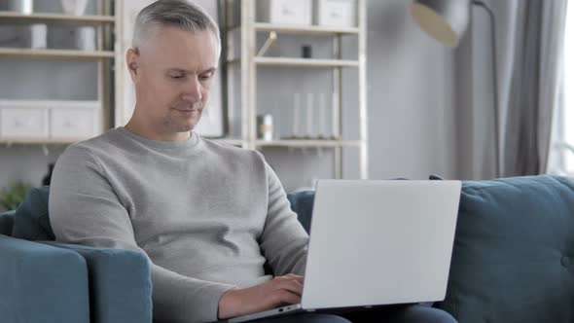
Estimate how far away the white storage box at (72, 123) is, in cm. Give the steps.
Opposite edges: (50, 120), (100, 120)
Real size ≈ 24.6 cm
Size in the image = 100 - 50 = 50 px
Focal length ≈ 920 px
Depth = focal length · real size / size in the image = 920 · 24.6 / 50 = 452.6 cm
